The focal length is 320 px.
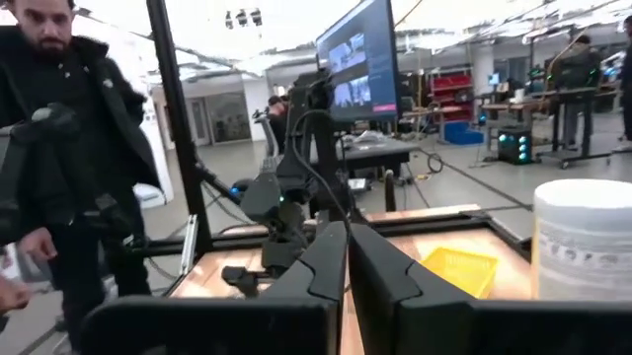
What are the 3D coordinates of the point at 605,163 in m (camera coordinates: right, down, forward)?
(3.942, -0.224, 4.333)

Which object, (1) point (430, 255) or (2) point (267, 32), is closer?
(1) point (430, 255)

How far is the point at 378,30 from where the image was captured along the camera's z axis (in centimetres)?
106.3

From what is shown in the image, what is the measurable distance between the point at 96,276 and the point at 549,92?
5.52m

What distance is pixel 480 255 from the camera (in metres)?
0.56

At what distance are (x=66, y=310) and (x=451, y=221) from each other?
4.262 ft

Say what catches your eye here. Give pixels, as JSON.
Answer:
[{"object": "table", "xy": [215, 274]}]

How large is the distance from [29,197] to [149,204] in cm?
388.1

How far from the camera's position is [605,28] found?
447.2 centimetres

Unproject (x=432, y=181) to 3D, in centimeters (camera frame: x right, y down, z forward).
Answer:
(159.7, 3.2, 442.3)

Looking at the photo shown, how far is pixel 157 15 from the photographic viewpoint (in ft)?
2.32

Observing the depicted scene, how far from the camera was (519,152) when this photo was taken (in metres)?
4.84

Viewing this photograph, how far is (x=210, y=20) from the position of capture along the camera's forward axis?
16.312 feet

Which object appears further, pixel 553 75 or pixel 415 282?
pixel 553 75

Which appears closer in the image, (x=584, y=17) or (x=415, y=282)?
(x=415, y=282)

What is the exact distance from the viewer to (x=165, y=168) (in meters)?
4.61

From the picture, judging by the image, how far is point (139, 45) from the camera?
155.49 inches

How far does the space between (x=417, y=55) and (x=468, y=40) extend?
33.90 inches
